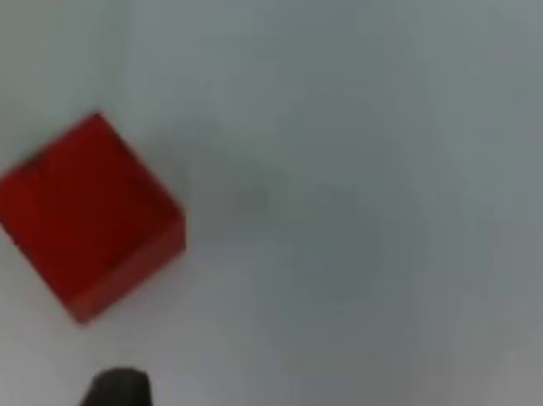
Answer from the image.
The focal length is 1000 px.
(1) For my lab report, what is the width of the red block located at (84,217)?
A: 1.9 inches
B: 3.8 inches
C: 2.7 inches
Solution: A
